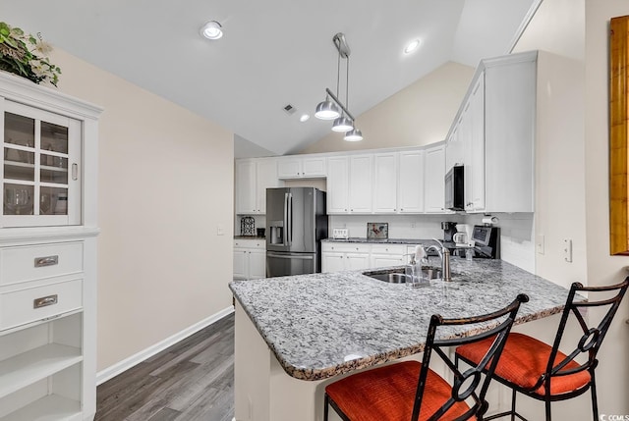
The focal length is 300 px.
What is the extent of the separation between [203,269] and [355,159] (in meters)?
2.97

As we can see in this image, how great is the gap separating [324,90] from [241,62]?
1432 mm

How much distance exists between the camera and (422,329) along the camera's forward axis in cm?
107

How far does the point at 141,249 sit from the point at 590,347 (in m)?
3.00

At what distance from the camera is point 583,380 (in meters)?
1.20

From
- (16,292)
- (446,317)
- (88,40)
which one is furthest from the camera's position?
(88,40)

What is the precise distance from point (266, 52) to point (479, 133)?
6.51ft

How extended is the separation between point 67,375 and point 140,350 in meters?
0.89

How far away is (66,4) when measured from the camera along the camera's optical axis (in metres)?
1.82

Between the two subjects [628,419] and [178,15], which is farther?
[178,15]

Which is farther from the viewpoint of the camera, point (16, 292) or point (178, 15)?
point (178, 15)

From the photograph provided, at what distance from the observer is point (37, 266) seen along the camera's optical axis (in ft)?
4.99

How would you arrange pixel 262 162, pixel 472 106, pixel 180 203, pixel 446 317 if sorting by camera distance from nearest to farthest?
pixel 446 317 < pixel 472 106 < pixel 180 203 < pixel 262 162

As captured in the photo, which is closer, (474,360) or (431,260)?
(474,360)

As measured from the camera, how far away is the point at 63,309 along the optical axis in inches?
64.2

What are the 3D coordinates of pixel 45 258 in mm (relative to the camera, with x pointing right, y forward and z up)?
(-1380, 1553, -247)

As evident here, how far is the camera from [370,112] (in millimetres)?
5430

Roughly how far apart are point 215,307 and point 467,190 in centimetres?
304

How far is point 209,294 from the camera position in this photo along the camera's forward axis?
356 centimetres

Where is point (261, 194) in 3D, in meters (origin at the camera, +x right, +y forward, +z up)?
(-0.96, 5.52, 0.29)

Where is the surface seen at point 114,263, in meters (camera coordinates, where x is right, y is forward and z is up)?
(-1.60, 2.42, -0.42)

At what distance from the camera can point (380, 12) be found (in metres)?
2.98

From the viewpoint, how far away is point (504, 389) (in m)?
1.70
